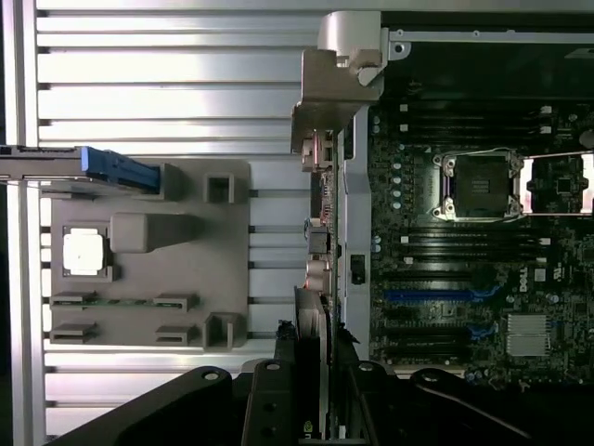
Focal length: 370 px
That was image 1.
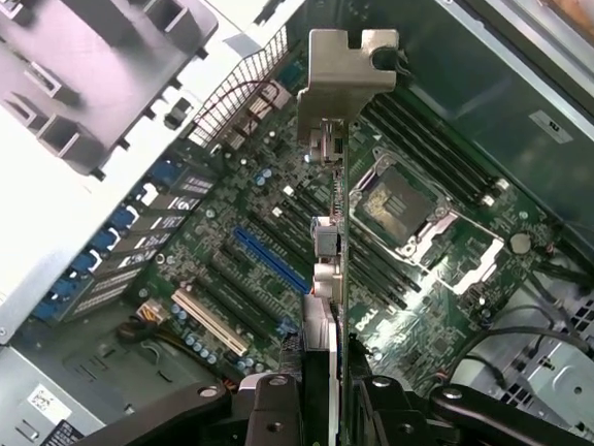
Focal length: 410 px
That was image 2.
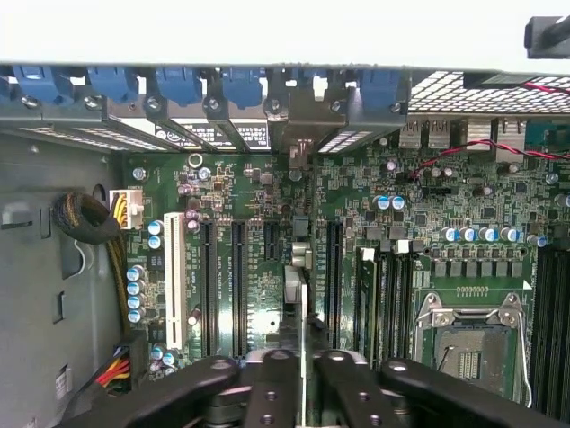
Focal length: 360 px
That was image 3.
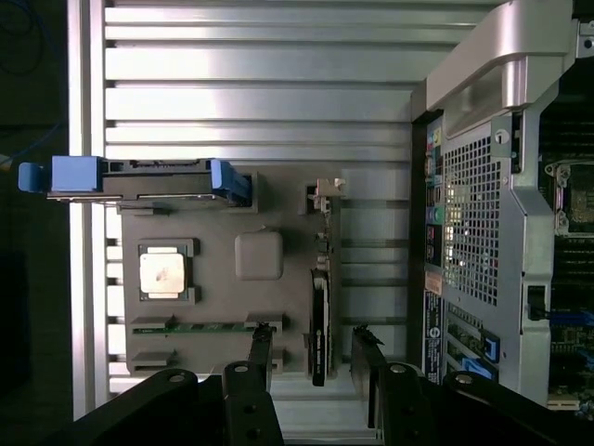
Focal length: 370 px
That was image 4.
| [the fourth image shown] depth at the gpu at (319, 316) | 291 millimetres |
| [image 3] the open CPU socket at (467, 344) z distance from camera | 238 millimetres |
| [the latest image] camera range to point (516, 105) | 208 millimetres |
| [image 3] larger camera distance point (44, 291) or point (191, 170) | point (191, 170) |
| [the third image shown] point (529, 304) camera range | 238 millimetres |
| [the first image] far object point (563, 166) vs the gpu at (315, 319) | point (563, 166) |
